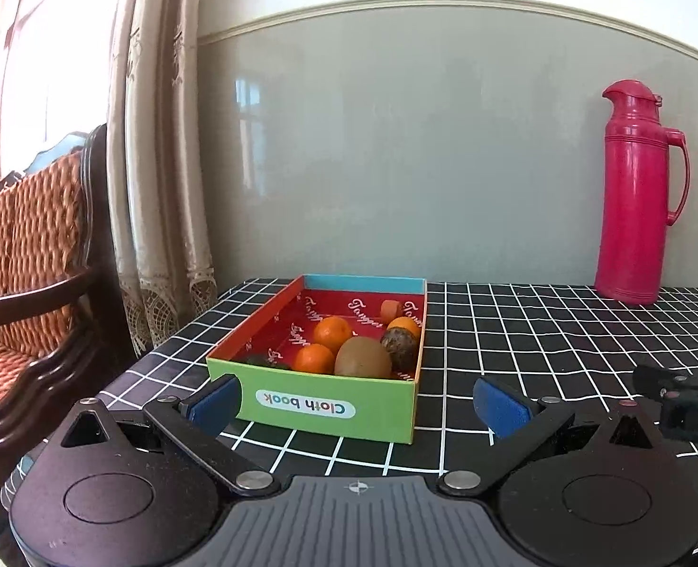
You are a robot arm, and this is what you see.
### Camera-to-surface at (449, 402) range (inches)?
11.7 in

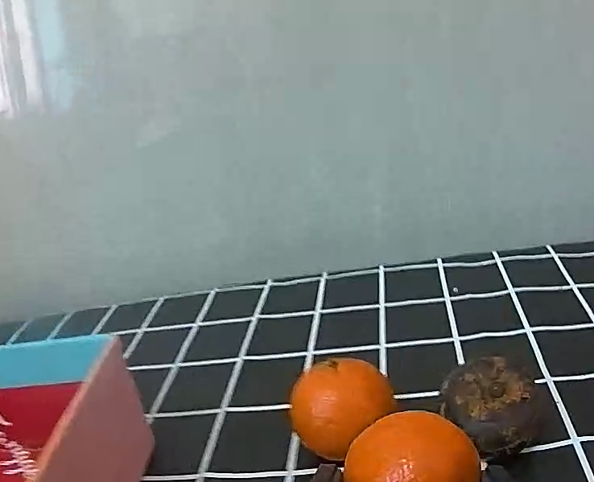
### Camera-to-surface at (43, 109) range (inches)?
17.3 in

